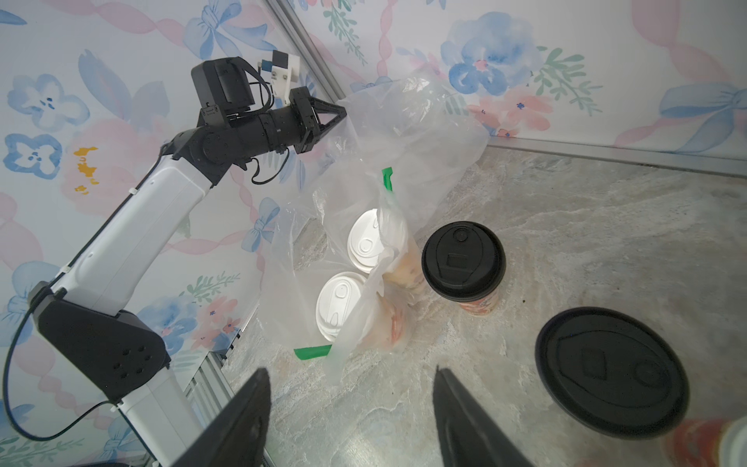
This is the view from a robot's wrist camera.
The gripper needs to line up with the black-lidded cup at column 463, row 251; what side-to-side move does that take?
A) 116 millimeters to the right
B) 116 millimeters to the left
A)

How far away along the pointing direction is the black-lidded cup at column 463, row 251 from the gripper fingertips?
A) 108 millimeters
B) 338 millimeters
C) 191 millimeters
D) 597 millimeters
C)

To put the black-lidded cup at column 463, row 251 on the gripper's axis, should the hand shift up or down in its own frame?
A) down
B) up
A)

